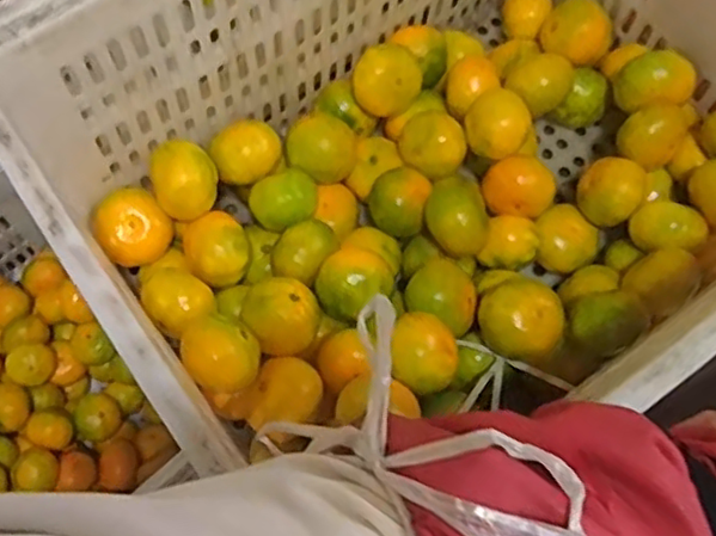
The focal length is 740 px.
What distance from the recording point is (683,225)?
675 mm

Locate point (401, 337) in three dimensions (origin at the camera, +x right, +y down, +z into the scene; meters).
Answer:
(0.033, 0.056, 0.598)

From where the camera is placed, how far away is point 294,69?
27.45 inches

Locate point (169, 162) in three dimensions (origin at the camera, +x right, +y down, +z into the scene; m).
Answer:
(-0.163, -0.089, 0.631)

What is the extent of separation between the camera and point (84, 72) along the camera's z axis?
52.1 cm

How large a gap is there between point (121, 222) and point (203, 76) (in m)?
0.147

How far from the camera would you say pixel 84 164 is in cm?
61.6

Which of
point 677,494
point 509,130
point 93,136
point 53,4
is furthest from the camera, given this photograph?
point 509,130

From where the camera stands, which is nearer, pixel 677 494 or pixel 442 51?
pixel 677 494

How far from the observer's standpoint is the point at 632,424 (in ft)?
1.116

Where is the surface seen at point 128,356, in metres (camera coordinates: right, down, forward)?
(-0.126, 0.048, 0.397)

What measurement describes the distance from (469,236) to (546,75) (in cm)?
19.3

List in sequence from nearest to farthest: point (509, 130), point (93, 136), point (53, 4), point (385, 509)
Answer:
point (385, 509) < point (53, 4) < point (93, 136) < point (509, 130)

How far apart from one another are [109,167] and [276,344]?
217mm

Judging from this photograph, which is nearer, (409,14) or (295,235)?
(295,235)

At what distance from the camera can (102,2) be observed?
0.493 metres

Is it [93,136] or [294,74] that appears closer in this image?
[93,136]

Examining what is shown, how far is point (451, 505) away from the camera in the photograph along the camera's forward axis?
261 mm

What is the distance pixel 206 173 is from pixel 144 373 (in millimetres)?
274

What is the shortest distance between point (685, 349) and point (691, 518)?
12.2 cm

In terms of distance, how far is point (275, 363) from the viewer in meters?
0.619

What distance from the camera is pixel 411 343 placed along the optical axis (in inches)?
23.50

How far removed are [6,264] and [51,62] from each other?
2.657 ft
